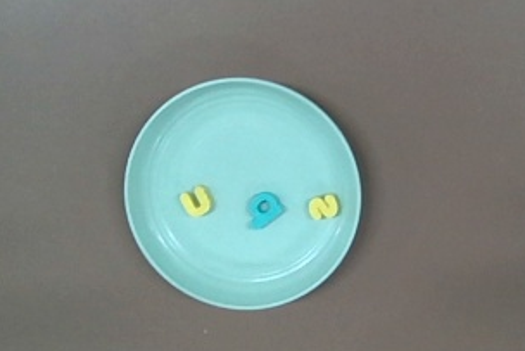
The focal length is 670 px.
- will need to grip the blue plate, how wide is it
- 19.7 cm
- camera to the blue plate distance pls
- 56.8 cm
